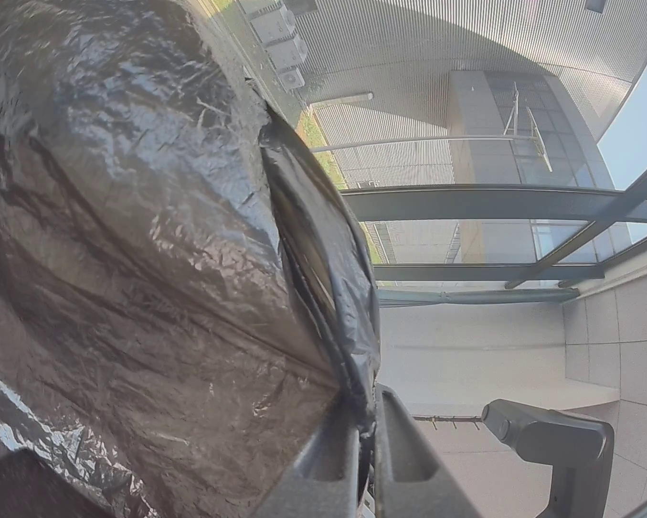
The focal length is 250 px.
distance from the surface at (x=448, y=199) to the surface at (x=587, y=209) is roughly 83.3 cm
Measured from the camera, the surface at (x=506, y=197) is 102.4 cm away.
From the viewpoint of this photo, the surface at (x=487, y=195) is 105.8 cm away.
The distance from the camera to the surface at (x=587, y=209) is 89.2 cm.
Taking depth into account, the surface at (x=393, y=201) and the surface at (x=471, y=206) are 40.8 cm apart.
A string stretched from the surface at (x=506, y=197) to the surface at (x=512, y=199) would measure 3.8 cm.
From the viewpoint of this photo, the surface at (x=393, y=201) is 123.0 cm away.
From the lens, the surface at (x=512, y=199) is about 101.6 cm away.
